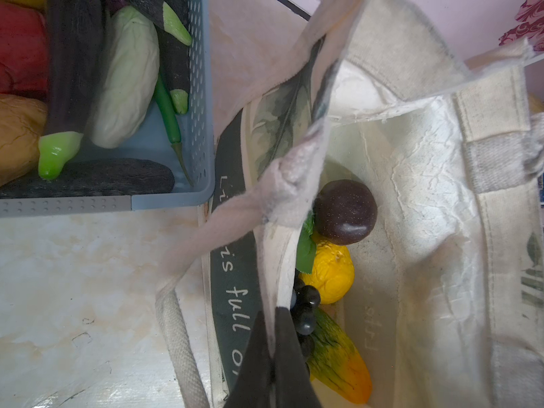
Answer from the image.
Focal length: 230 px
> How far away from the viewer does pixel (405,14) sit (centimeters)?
The camera is 8.0 centimeters from pixel (405,14).
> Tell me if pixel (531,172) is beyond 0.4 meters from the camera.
No
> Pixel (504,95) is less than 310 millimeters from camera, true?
Yes
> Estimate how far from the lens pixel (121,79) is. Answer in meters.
About 0.206 meters from the camera.
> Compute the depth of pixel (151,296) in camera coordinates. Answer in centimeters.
I'd estimate 24.5 centimeters.
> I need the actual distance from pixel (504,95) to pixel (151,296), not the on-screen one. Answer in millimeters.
Straight line: 324 millimeters.
